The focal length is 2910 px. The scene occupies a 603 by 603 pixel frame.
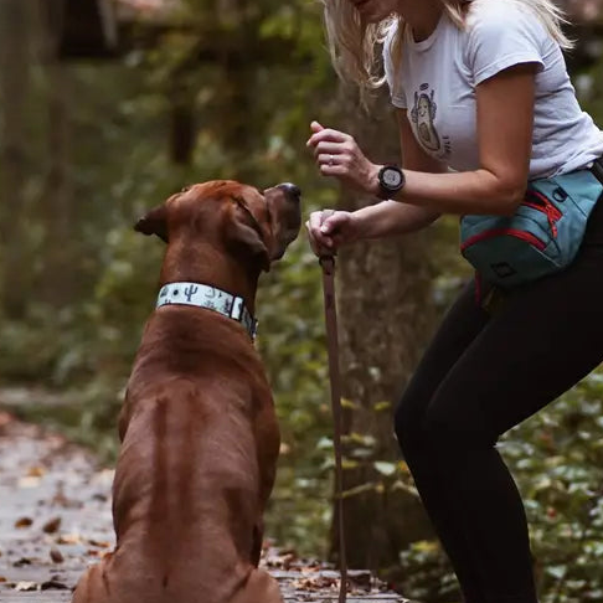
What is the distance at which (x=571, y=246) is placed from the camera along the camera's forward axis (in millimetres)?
8106

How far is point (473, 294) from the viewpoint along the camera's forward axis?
8.79 m

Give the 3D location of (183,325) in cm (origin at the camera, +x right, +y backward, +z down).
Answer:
(-33, -814, 7)

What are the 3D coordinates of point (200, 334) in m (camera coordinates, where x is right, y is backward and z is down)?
(-0.28, -8.12, 0.09)

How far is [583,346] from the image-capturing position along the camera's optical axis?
8.12 m

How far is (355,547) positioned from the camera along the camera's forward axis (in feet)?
44.4

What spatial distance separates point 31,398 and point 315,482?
15.0 m

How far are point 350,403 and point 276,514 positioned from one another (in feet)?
13.0

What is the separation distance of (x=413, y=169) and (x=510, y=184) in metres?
1.12

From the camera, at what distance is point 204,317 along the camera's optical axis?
8.18 metres

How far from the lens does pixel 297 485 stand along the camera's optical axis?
1636 centimetres

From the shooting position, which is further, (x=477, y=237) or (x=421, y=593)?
(x=421, y=593)

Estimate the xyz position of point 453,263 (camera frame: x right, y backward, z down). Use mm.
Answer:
(922, -17636, -229)

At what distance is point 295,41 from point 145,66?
258 inches

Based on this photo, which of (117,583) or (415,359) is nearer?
(117,583)

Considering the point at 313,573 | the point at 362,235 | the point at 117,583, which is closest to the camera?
the point at 117,583

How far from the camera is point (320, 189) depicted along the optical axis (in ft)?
66.6

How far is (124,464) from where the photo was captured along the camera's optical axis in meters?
7.59

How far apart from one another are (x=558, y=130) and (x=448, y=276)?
8665mm

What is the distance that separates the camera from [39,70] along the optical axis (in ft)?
177

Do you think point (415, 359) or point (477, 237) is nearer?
point (477, 237)

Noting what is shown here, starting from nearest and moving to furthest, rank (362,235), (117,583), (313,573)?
(117,583)
(362,235)
(313,573)

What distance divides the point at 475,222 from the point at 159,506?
146 centimetres
